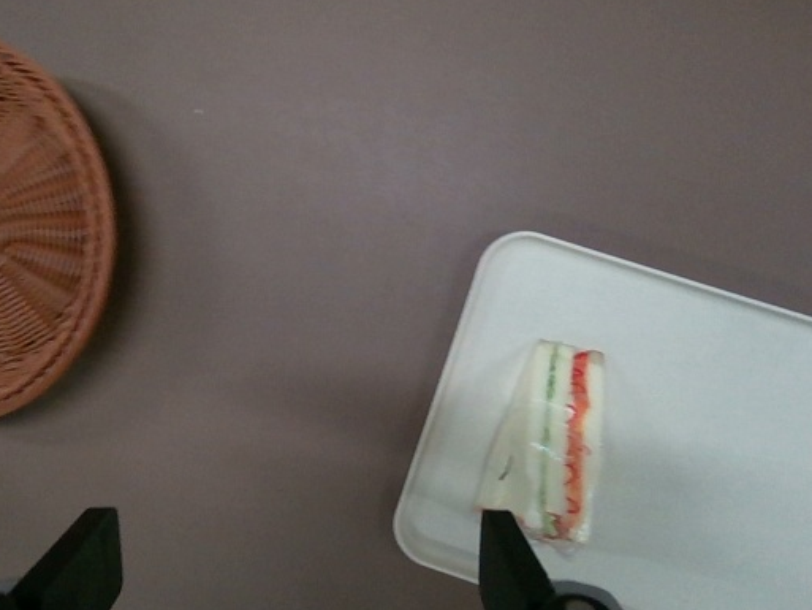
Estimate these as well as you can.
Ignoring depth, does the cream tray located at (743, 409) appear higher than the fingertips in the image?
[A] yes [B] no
[A]
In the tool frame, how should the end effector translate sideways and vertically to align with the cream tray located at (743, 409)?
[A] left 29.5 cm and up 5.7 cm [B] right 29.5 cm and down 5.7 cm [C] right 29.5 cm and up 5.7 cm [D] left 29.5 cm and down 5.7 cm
[B]
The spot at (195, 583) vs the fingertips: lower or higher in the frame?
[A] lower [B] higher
[A]
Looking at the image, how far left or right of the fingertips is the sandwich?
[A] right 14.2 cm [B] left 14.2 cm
[A]
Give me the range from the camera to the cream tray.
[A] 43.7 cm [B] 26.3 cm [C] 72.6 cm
[A]
